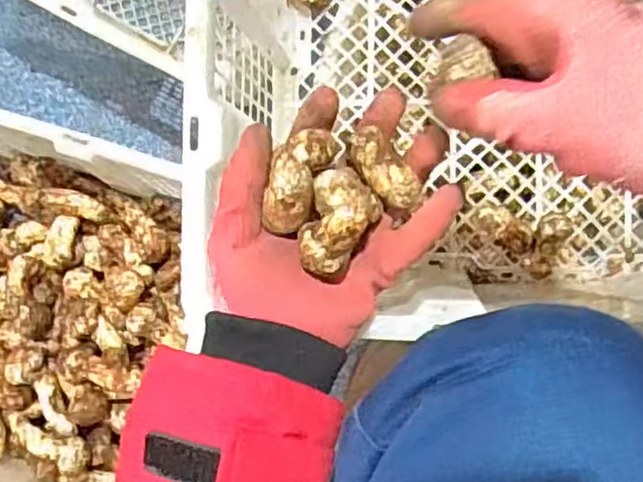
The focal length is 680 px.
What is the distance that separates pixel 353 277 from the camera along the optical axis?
367 millimetres

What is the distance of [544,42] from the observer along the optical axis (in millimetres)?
276

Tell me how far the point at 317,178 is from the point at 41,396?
43.6 centimetres

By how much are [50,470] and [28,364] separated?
101 millimetres

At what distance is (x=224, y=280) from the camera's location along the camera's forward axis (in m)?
0.347

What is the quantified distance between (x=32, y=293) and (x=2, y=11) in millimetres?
343

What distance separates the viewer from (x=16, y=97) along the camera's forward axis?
2.523 feet

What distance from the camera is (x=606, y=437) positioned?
0.795 ft

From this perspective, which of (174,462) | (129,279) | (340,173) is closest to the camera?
(174,462)

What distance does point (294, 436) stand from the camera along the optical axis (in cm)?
32.1

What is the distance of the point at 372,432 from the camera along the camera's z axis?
29.9 centimetres

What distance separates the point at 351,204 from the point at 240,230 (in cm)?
5.8

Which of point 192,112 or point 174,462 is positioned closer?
point 174,462

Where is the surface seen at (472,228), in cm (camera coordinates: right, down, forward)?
(12.1, -1.0, 54.4)

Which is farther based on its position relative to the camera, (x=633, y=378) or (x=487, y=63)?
(x=487, y=63)

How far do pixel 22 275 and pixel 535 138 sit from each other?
1.830ft

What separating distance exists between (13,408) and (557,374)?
0.570 metres

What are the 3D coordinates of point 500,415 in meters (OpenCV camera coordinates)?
(0.067, 0.066, 0.256)

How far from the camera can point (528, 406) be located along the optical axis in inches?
9.88

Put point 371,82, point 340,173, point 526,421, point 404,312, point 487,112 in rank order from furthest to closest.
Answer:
point 371,82 > point 404,312 > point 340,173 > point 487,112 > point 526,421

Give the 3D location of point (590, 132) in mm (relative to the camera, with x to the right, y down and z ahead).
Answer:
(102, -41, 257)

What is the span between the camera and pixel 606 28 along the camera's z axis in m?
0.254
